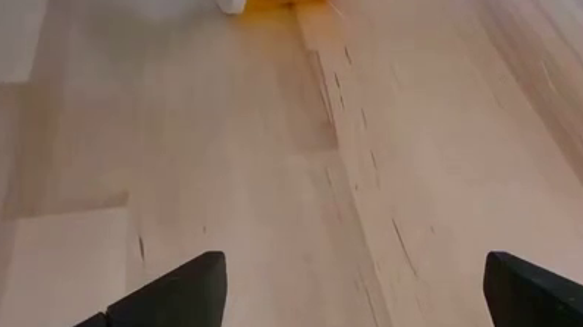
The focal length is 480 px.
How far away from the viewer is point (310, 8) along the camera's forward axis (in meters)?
0.289

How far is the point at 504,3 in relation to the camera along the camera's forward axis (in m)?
0.310

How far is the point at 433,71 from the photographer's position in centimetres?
26.0

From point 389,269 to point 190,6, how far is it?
0.624 ft

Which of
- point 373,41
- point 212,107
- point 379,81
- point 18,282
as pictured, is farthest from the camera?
point 373,41

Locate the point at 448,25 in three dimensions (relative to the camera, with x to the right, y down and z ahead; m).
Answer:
(0.096, -0.084, 0.289)

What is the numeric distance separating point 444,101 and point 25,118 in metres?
0.200

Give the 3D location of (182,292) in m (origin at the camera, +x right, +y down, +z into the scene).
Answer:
(-0.019, 0.022, 0.082)

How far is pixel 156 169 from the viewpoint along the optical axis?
205 mm

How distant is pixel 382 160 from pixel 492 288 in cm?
12.0

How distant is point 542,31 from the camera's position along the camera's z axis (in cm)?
29.3

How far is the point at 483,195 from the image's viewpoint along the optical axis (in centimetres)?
20.8

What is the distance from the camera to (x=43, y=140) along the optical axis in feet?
0.692

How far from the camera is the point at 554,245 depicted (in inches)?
7.65

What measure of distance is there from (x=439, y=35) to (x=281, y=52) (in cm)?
9.7

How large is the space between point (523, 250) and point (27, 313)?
189 millimetres

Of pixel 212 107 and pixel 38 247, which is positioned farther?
pixel 212 107

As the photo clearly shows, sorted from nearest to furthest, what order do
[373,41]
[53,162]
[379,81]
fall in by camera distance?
[53,162] → [379,81] → [373,41]

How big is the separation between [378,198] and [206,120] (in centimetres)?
8.7

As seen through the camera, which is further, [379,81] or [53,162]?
[379,81]

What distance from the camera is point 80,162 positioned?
205 millimetres

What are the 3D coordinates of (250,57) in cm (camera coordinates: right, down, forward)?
(-2.1, -5.6, 25.6)

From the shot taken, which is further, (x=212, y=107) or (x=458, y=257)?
(x=212, y=107)
